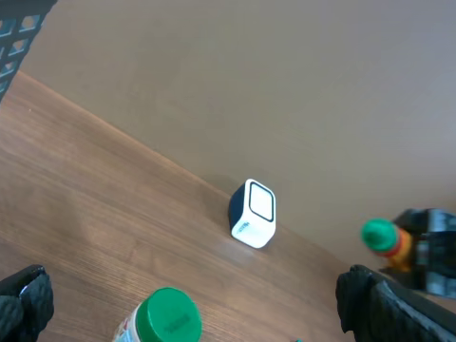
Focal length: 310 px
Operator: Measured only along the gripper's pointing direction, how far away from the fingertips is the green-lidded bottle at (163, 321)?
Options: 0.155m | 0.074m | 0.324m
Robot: 0.074m
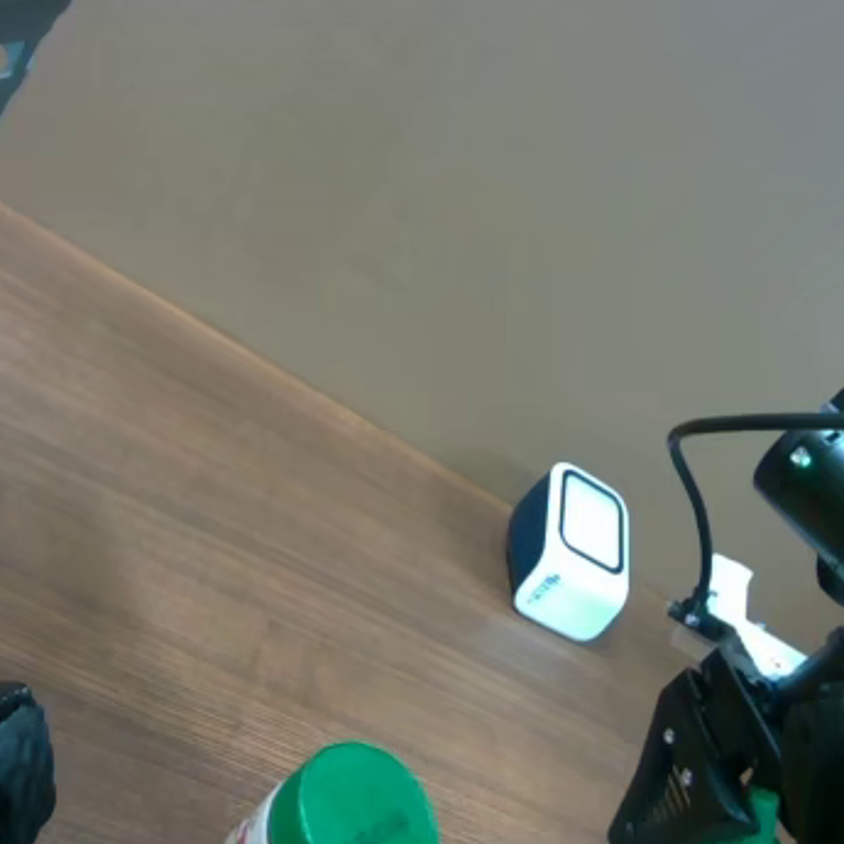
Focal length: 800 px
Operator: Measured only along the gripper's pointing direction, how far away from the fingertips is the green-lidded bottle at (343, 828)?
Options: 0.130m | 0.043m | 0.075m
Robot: 0.075m
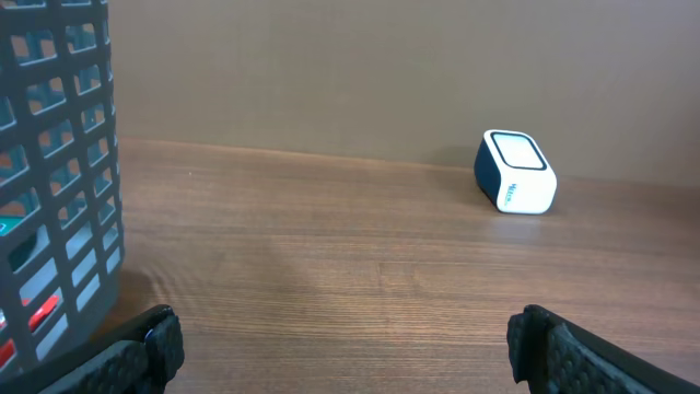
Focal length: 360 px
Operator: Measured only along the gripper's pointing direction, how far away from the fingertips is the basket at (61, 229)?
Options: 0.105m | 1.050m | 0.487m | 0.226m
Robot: 0.105m
